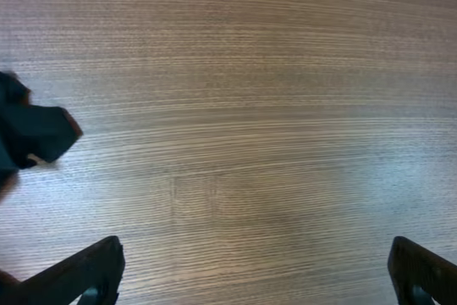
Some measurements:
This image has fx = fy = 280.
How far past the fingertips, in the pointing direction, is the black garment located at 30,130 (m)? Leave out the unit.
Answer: 0.13
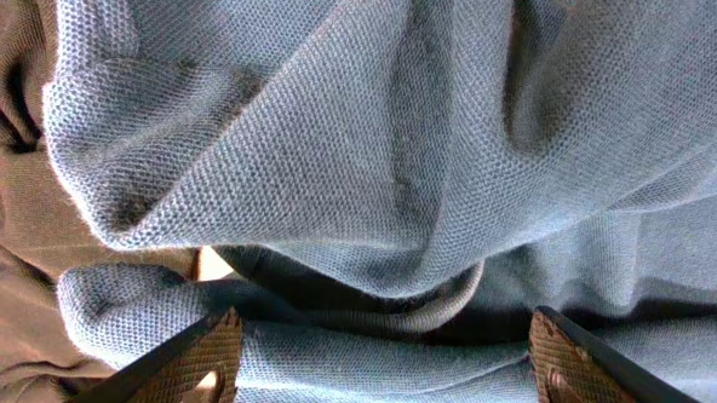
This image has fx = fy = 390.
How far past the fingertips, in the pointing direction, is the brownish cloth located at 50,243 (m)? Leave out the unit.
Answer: 0.06
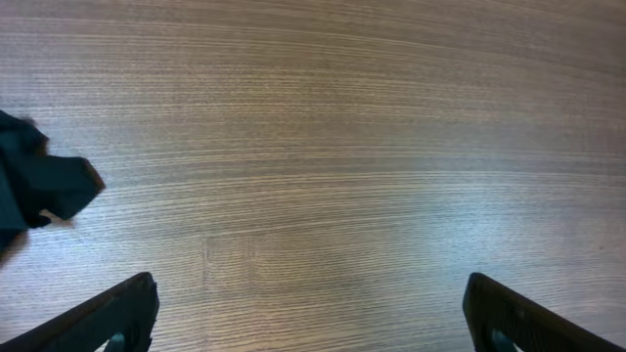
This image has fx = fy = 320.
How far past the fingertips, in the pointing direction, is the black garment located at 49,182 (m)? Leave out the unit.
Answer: 0.13
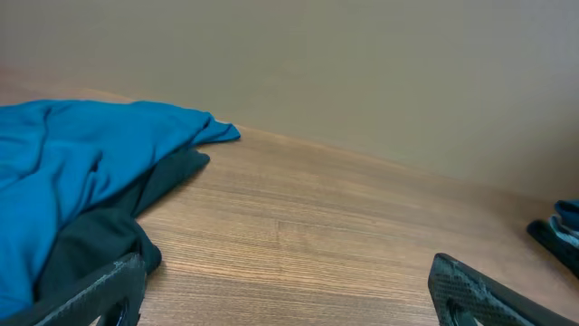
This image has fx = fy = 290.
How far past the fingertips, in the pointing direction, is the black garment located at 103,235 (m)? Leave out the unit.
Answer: 0.12
